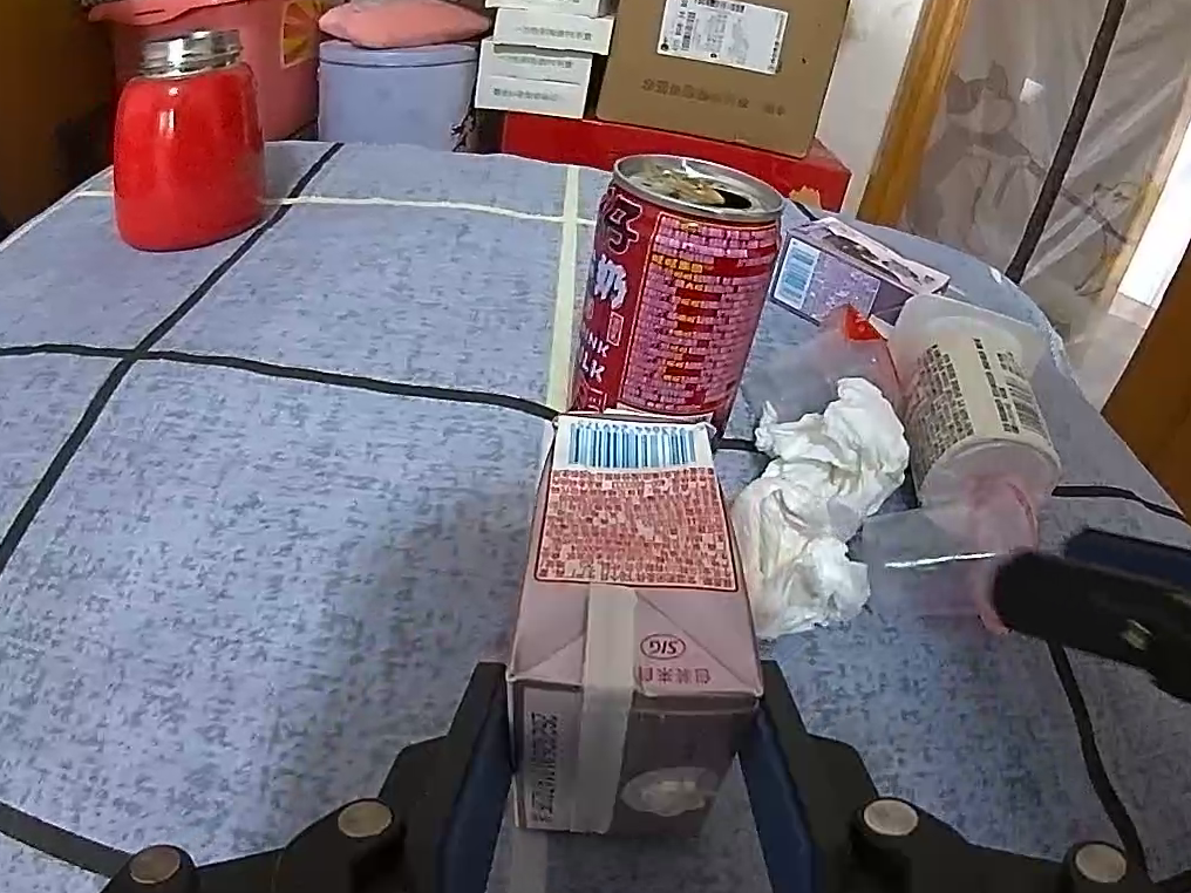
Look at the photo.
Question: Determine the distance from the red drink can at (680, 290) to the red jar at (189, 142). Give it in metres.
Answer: 0.250 metres.

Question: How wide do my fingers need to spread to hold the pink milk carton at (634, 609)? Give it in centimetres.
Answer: 3.5 centimetres.

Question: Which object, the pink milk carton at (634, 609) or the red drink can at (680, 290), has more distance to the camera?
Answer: The red drink can.

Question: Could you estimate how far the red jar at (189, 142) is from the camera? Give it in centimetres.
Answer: 25.4 centimetres.

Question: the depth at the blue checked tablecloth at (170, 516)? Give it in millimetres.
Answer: 167 millimetres.

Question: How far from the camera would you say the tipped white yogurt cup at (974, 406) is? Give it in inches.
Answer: 8.0 inches.

